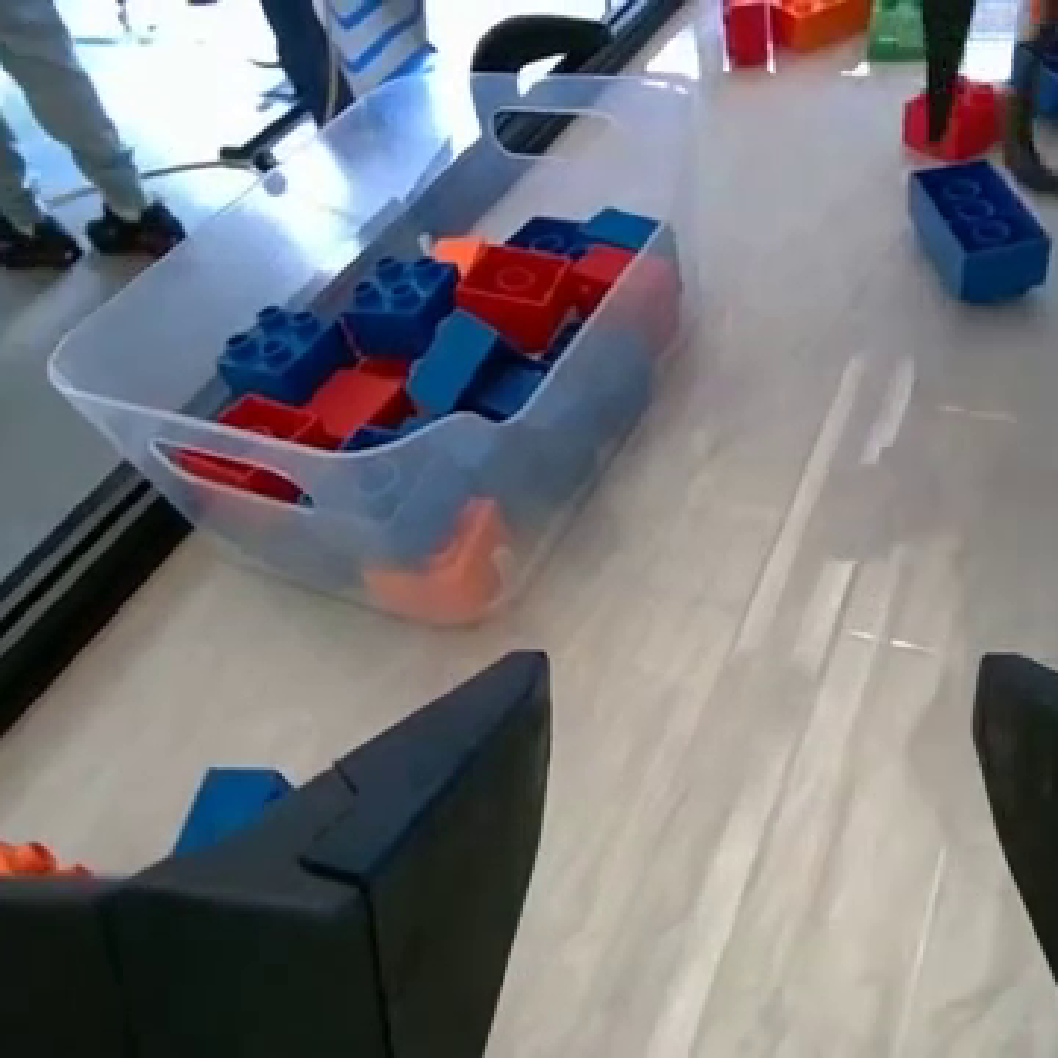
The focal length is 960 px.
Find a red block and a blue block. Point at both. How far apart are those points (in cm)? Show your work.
Red block: at (512, 292), depth ≈ 33.3 cm
Blue block: at (983, 239), depth ≈ 34.5 cm
Difference across the image ≈ 17.1 cm
Depth difference = 34.5 − 33.3 = 1.2 cm
Straight-line distance = √(difference across the image² + depth difference²) = √(17.1² + 1.2²) = 17.1 cm
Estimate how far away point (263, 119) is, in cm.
273.3
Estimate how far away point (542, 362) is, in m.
0.313
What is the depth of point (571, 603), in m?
0.289
